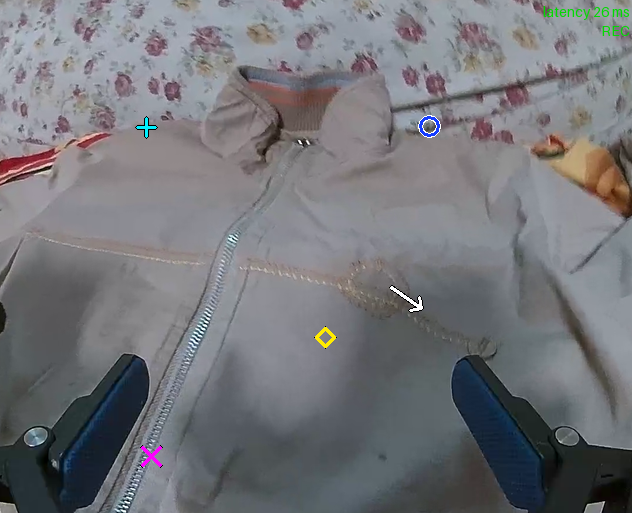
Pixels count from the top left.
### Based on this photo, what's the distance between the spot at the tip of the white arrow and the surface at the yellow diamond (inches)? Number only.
2.0

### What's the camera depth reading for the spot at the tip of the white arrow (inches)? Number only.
7.1

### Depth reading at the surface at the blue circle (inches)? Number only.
12.4

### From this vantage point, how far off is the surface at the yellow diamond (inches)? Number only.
6.8

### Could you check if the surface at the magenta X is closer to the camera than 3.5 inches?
nope

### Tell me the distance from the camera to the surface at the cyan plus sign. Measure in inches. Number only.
13.1

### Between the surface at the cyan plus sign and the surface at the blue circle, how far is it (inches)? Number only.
11.3

